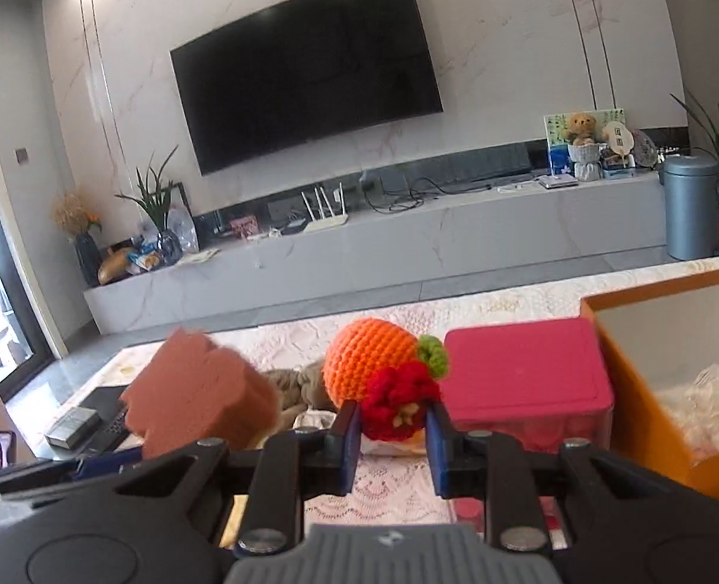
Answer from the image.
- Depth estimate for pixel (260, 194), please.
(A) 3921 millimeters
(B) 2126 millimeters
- (B)
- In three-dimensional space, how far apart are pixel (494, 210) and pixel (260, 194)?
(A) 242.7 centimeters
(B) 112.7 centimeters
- (B)
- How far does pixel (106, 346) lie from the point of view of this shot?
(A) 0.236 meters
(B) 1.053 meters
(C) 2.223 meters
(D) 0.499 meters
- (C)
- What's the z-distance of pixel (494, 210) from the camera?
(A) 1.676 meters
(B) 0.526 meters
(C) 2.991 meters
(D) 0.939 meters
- (A)
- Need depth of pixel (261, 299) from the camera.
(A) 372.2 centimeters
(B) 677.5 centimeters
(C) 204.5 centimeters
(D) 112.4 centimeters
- (C)
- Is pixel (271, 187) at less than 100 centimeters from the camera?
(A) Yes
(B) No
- (B)
